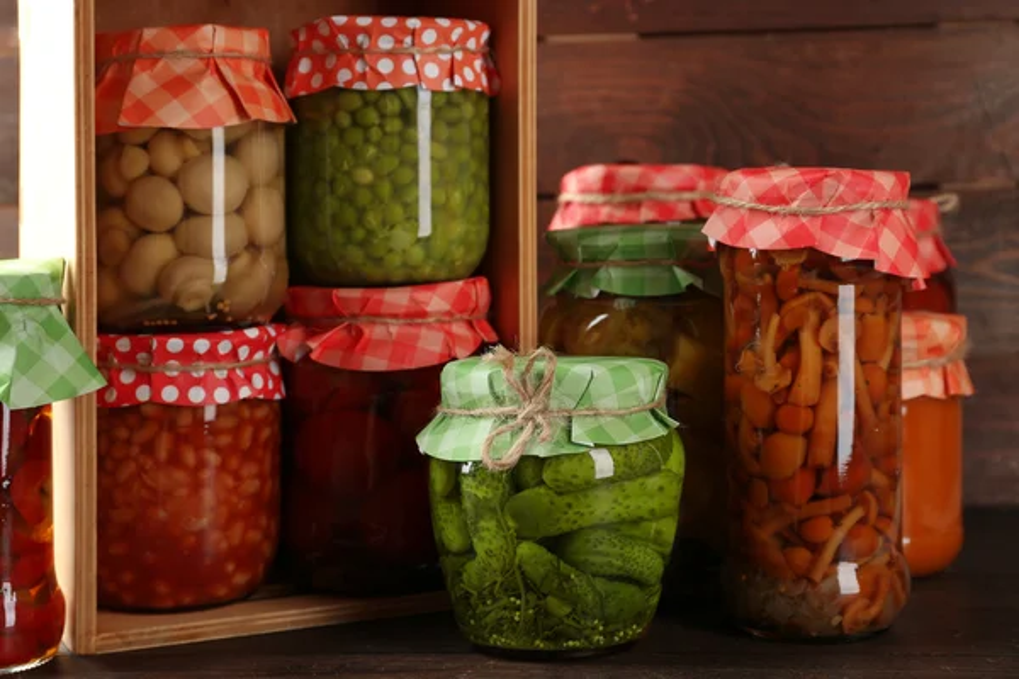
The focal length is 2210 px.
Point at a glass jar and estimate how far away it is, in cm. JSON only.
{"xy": [814, 399], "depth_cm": 85.5}
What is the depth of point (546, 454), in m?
0.822
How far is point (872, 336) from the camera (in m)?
0.861
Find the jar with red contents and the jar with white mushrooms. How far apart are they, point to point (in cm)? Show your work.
Jar with red contents: pixel (367, 428), depth ≈ 91.9 cm
Jar with white mushrooms: pixel (191, 185), depth ≈ 87.2 cm
Difference across the image ≈ 11.8 cm
Depth difference = 91.9 - 87.2 = 4.7 cm
Straight-line distance = √(difference across the image² + depth difference²) = √(11.8² + 4.7²) = 12.7 cm
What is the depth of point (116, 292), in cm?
87.1
